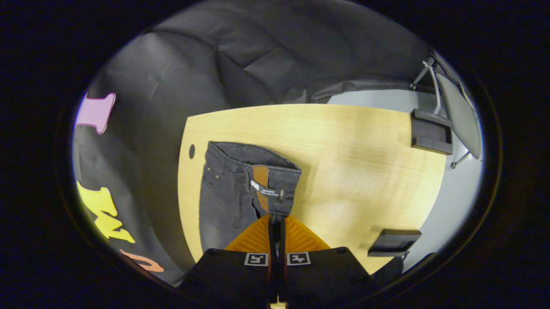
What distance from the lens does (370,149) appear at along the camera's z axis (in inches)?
6.11

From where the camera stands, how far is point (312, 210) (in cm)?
19.3

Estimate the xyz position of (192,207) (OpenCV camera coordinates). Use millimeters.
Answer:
(-301, 201, 402)

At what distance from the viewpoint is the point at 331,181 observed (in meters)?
0.18

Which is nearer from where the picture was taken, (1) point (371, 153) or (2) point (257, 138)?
(1) point (371, 153)

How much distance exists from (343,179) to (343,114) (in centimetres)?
10.8

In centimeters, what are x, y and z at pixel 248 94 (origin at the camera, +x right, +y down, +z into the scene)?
(-15.9, -41.4, 70.1)

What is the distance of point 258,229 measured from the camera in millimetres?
107

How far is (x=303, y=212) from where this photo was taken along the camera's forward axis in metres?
0.20

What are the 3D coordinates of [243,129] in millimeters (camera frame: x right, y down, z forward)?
(-68, -69, 279)

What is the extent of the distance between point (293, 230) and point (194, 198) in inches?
16.51

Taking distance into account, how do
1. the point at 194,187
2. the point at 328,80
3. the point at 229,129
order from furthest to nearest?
the point at 328,80 → the point at 194,187 → the point at 229,129

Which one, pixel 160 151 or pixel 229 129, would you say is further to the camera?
pixel 160 151

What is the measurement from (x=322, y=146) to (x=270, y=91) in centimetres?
76.0

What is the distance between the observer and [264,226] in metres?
0.11

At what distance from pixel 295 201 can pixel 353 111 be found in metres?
0.18

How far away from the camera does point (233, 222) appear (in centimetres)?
27.2

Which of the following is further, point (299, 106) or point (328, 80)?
point (328, 80)

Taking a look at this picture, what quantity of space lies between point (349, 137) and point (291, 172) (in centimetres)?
10.1

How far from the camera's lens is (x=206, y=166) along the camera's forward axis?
13.11 inches

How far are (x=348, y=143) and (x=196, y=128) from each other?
0.45 m

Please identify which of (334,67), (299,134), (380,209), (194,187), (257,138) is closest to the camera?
(380,209)

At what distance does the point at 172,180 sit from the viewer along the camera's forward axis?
46.8 centimetres
